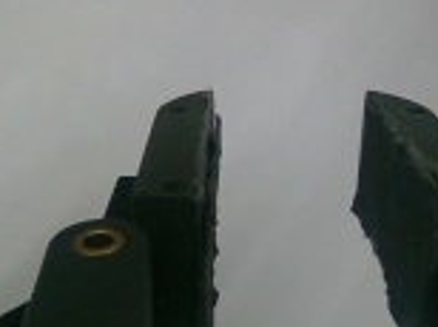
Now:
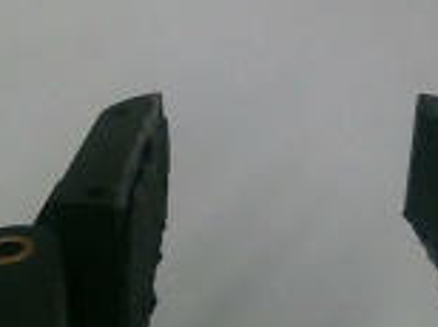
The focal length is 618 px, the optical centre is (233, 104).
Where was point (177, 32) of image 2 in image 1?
[30, 70]
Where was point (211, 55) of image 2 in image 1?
[70, 92]
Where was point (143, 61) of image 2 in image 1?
out of view
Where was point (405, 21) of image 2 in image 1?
[288, 27]
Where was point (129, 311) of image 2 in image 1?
on the gripper
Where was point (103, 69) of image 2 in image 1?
out of view
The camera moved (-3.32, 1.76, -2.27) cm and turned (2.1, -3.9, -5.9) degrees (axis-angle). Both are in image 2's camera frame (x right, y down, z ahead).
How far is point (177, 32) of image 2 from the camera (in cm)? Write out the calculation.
In image 1: (30, 70)
Lens distortion: small
With the camera's turn undone = (30, 70) rotated by (-2.1, 3.9, 5.9) degrees = (79, 75)
Shift in x = 79 - 177 = -98 px
Pixels from centre = 79 - 233 = -154 px
Depth = (focal length * move right - pixels from centre * move ahead) / shift = (618 * (-3.32) - (-154) * (-2.27)) / (-98) = (-2051.76 - 349.58) / (-98) = -2401.34 / (-98) = 24.5 cm
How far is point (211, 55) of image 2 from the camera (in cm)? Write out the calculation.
In image 1: (70, 92)
Lens distortion: small
With the camera's turn undone = (70, 92) rotated by (-2.1, 3.9, 5.9) degrees = (115, 100)
Shift in x = 115 - 211 = -96 px
Pixels from centre = 115 - 233 = -118 px
Depth = (focal length * move right - pixels from centre * move ahead) / shift = (618 * (-3.32) - (-118) * (-2.27)) / (-96) = (-2051.76 - 267.86) / (-96) = -2319.62 / (-96) = 24.2 cm
